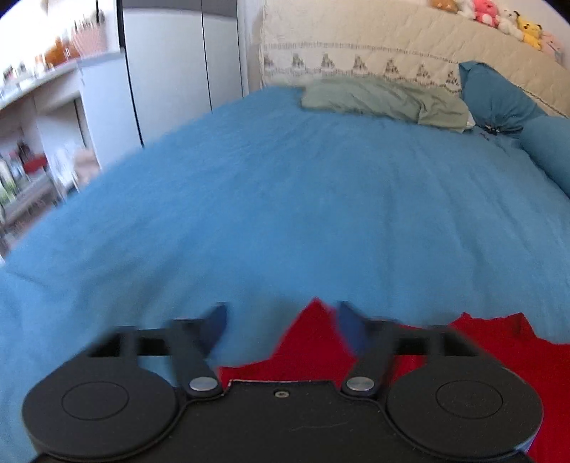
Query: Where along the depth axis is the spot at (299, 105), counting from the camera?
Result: 845 mm.
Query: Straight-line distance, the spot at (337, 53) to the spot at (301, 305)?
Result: 1216 mm.
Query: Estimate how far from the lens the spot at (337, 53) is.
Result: 963 mm.
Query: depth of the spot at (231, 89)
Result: 1184 mm.
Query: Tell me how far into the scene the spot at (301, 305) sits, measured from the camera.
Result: 226 mm.
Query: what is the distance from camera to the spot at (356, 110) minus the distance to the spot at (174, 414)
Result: 742 mm.
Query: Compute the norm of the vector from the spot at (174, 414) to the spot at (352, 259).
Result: 243 mm.
